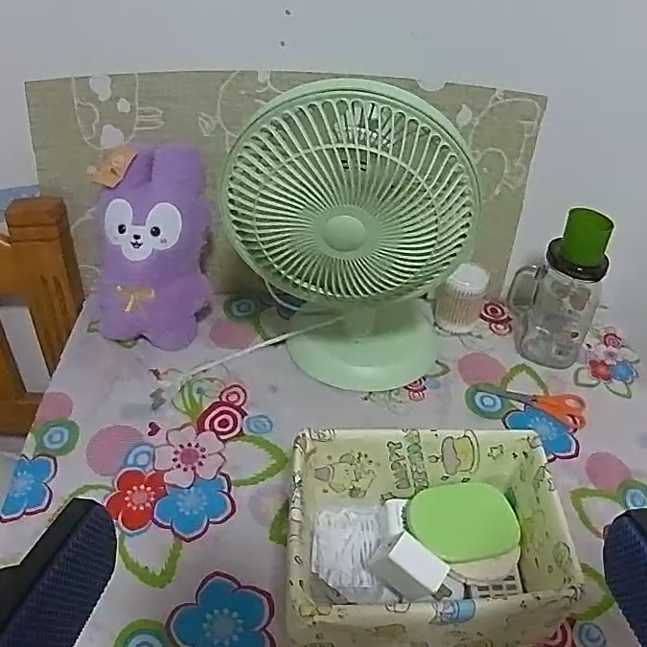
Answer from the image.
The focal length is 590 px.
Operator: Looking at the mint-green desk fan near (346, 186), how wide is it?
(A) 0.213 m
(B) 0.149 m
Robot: (A)
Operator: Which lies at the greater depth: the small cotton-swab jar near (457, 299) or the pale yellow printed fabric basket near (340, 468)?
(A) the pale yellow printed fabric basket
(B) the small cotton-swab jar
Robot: (B)
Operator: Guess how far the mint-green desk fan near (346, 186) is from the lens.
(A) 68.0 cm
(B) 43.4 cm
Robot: (B)
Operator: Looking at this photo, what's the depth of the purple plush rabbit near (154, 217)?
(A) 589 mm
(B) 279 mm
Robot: (A)
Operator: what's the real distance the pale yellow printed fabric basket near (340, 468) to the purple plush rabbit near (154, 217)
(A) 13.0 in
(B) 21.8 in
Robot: (A)
